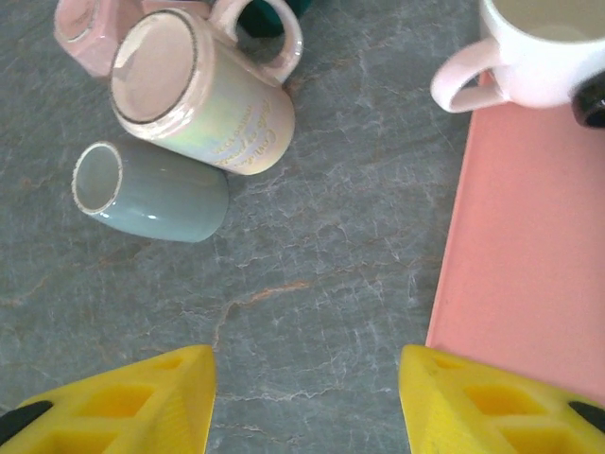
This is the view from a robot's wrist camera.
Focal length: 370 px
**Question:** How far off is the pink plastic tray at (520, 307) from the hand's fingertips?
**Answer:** 19.5 centimetres

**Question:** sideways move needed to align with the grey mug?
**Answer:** left by 11.9 centimetres

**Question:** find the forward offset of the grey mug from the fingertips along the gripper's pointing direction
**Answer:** 17.7 centimetres

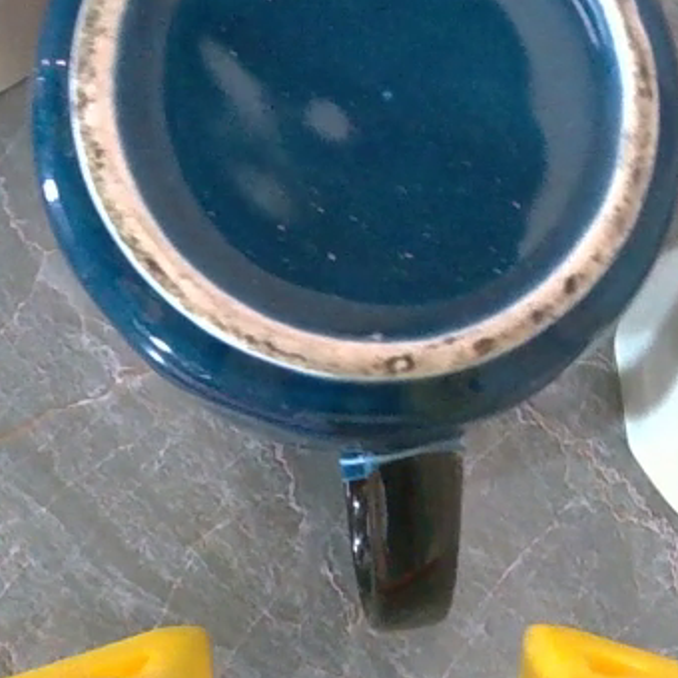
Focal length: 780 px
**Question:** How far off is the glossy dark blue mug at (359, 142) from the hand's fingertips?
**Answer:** 6.3 centimetres

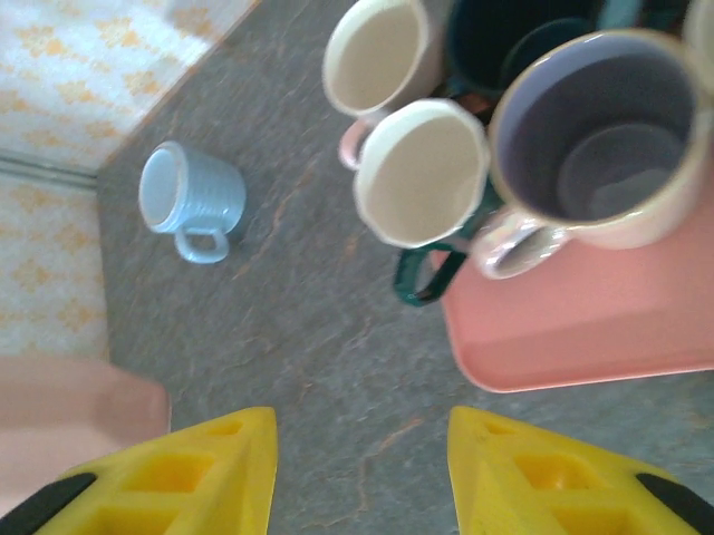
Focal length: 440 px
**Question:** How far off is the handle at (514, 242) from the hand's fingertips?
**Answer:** 16.0 centimetres

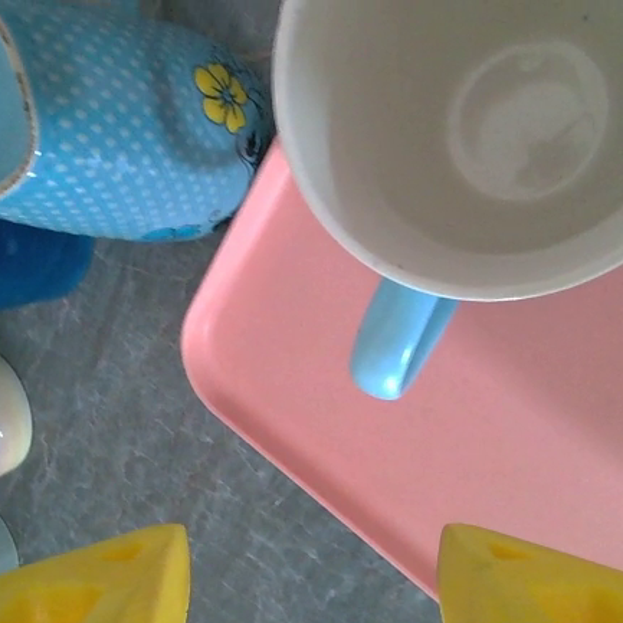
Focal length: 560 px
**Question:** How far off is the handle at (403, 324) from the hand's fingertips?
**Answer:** 5.3 centimetres

